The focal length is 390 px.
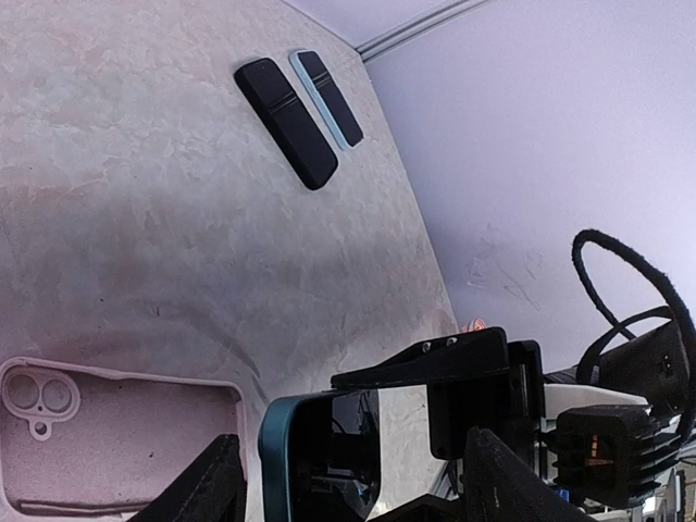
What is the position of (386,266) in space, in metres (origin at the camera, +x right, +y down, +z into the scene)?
(0.048, 0.007, 0.491)

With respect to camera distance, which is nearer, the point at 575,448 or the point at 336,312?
the point at 575,448

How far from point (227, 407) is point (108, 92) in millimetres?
227

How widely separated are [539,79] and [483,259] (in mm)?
374

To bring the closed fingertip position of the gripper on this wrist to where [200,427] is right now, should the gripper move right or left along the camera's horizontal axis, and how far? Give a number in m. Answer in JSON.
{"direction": "left", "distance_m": 0.091}

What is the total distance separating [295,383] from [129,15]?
0.332m

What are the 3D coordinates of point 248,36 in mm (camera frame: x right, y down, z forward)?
(-115, -257, 377)

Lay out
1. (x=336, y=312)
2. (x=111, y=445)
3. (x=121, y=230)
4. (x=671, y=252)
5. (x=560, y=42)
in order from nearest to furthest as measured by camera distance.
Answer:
(x=111, y=445) → (x=121, y=230) → (x=336, y=312) → (x=671, y=252) → (x=560, y=42)

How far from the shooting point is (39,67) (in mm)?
163

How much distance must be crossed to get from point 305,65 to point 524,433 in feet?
1.515

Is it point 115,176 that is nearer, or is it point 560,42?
point 115,176

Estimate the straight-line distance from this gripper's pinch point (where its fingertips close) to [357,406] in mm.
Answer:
69

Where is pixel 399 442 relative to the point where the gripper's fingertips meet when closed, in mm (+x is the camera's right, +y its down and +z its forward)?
(54, 148, 295)

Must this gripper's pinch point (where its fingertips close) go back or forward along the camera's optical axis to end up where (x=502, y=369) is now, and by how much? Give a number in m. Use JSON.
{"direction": "forward", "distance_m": 0.066}

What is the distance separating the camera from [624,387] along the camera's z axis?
0.172 meters

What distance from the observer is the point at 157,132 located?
0.792 ft

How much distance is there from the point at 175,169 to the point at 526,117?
0.642 m

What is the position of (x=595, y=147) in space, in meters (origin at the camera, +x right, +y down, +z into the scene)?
(0.455, -0.211, 0.589)

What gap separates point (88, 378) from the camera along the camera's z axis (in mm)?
158

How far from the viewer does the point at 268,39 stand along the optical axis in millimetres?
413

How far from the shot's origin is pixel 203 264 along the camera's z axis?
0.248 meters

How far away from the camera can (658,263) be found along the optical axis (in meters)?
0.552

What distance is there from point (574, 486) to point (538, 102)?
701mm

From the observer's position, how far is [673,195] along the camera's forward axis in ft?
1.716

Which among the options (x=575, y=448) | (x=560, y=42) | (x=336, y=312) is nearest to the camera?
(x=575, y=448)

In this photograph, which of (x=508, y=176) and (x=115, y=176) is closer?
(x=115, y=176)

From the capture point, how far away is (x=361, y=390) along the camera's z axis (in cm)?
16.4
